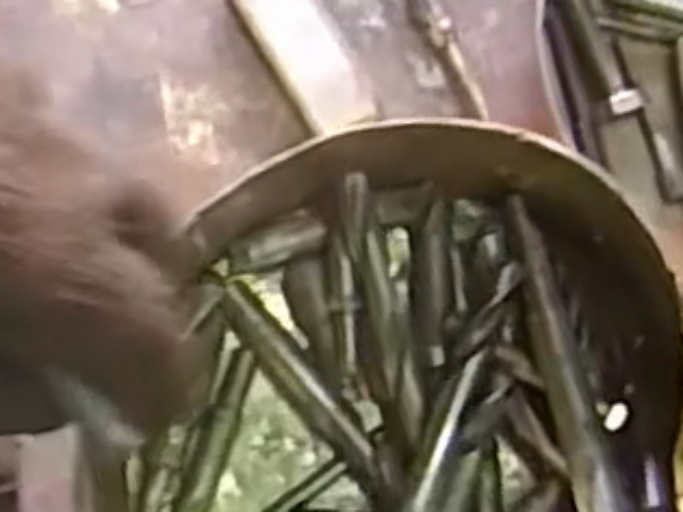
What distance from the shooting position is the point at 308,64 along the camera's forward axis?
46.0cm

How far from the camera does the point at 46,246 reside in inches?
10.53

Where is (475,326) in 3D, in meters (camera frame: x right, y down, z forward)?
(0.044, 0.023, 0.416)

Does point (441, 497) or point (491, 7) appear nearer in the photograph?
point (441, 497)

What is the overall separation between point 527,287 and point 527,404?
0.126 feet

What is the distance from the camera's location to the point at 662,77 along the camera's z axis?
461 millimetres

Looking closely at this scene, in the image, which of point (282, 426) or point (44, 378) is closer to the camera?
point (44, 378)

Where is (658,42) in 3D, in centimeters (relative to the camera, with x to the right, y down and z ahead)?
(11.5, -7.7, 46.1)

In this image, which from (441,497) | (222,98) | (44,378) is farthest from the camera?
(222,98)

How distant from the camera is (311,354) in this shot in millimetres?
436

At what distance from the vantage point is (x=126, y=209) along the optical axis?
28.6 cm

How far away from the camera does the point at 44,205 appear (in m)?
0.270

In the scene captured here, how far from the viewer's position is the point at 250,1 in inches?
18.23

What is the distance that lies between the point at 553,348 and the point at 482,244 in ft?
0.145

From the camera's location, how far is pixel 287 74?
457 mm

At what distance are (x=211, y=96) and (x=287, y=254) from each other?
6.9 cm

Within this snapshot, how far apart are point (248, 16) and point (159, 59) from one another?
38 millimetres

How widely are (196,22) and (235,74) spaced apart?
2.5 cm

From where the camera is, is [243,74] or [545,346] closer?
[545,346]

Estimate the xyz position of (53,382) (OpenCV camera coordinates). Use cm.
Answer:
(-6.5, 2.9, 29.4)

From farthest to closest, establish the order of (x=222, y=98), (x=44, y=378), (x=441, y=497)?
(x=222, y=98) > (x=441, y=497) > (x=44, y=378)

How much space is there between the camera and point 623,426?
414 mm

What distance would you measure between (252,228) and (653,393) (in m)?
0.145
